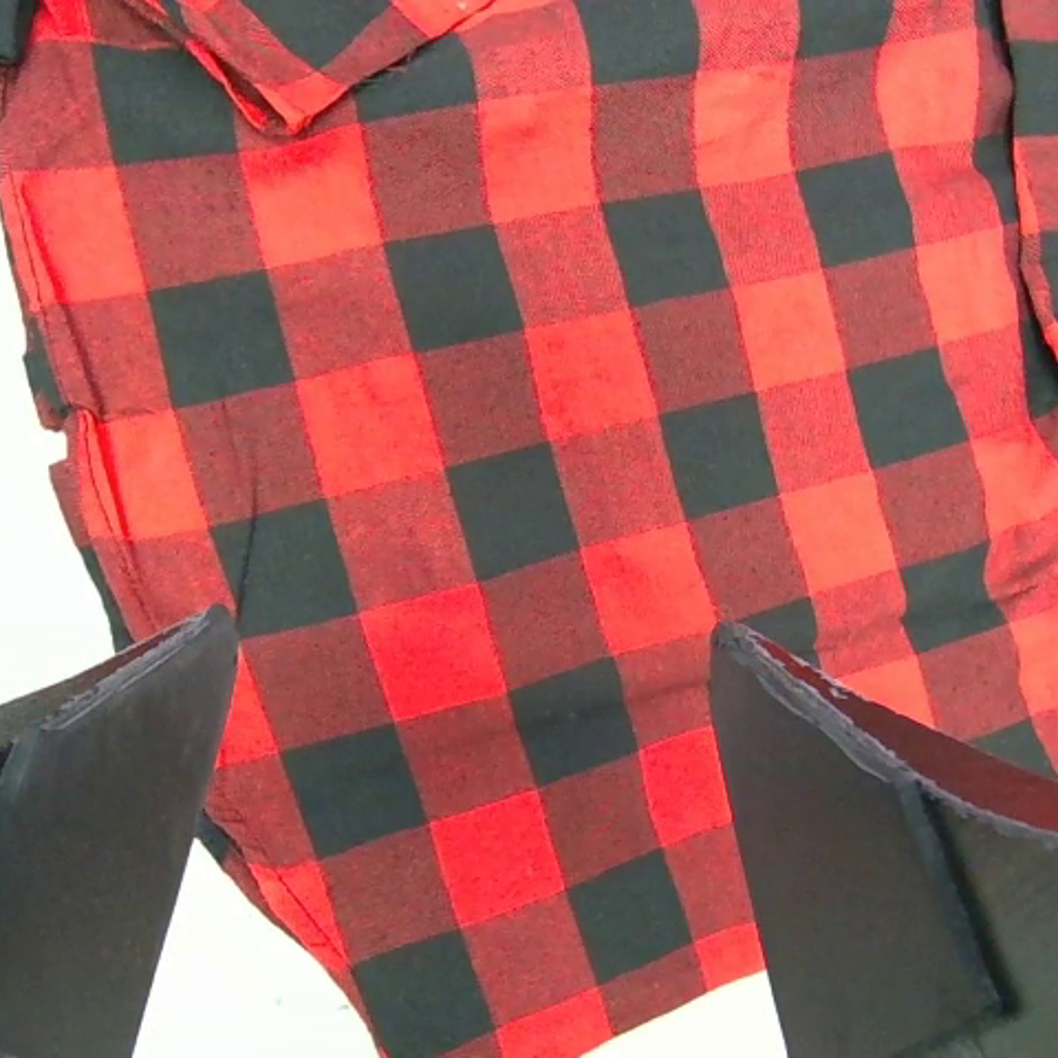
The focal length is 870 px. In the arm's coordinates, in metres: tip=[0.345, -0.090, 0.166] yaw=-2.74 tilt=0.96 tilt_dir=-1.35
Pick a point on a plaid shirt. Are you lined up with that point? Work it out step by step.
Plaid shirt: at (499, 347)
Going straight down, the gripper lands at: (385, 610)
Error right in the image ≈ 0.038 m
Error up in the image ≈ 0.092 m
Image right, in the arm's axes = (cos(yaw), sin(yaw)) = (cos(-2.74), sin(-2.74)) = (-0.920, -0.391)
Image up, in the arm's axes = (-sin(yaw), cos(yaw)) = (0.391, -0.920)
Move = error right × image right + error up × image up = 0.038 × (-0.920, -0.391) + 0.092 × (0.391, -0.920) = (0.001, -0.099) m
New position = tip + move = (0.345, -0.090) + (0.001, -0.099) = (0.346, -0.189) m
Length of the move = √(0.001² + (-0.099)²) = 0.099 m
Lined up (within 0.02 m)? 0.099 ≥ 0.02, so no
